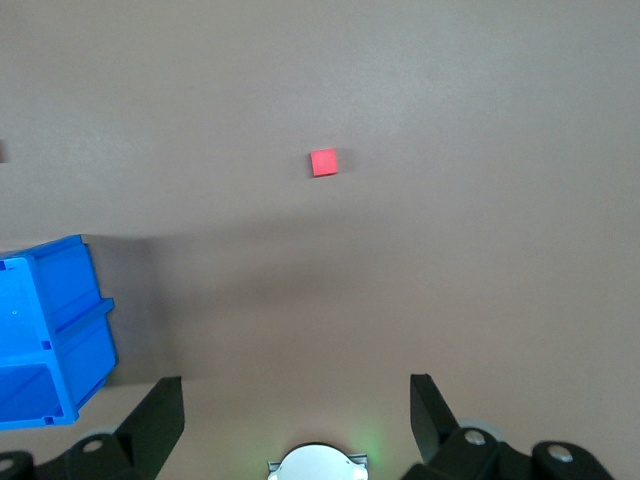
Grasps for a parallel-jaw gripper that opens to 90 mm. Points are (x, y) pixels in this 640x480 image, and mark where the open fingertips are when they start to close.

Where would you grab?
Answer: [[306, 165], [342, 158]]

